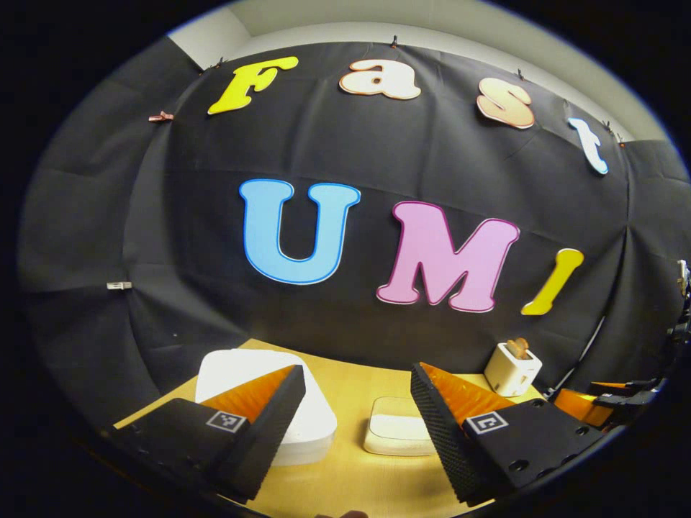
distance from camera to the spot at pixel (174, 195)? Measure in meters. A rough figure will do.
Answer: 0.60
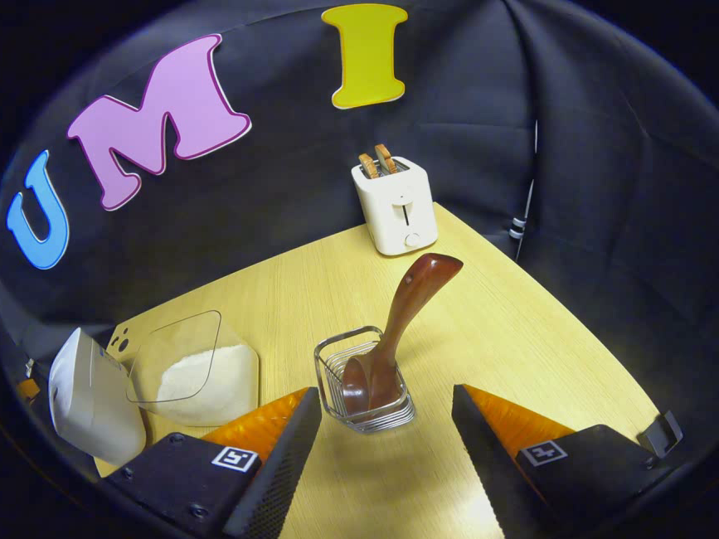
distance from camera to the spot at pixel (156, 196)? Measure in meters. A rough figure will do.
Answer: 0.40
